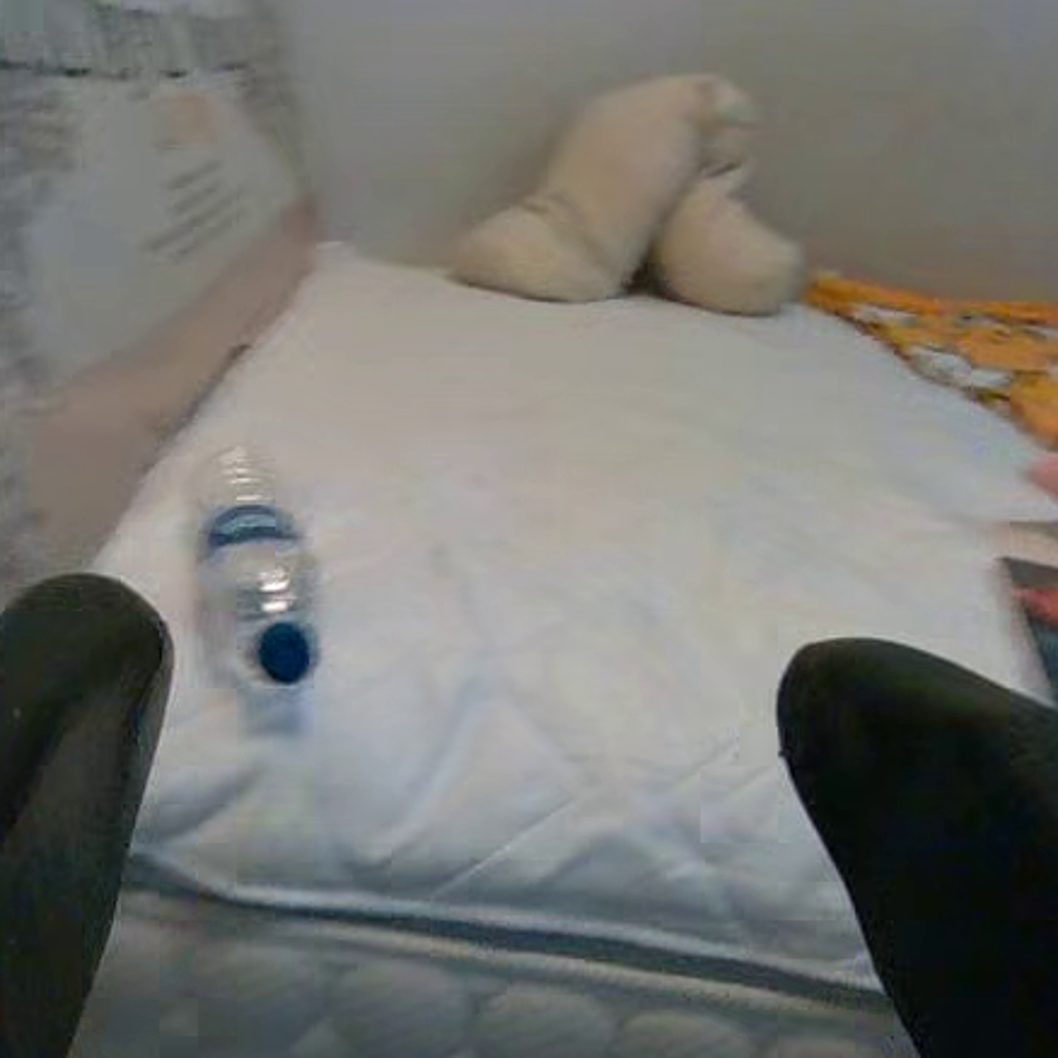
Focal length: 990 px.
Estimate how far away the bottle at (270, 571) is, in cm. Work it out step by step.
Real span ≈ 5.9 cm
Edges: (199, 571), (315, 571)
Span in pixels = 315 - 199 = 116 px
Distance = focal length × real span / span in pixels = 990 × 5.9 / 116 = 50.4 cm
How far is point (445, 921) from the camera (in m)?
0.45
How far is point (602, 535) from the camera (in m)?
0.68
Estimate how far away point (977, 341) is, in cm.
127.8
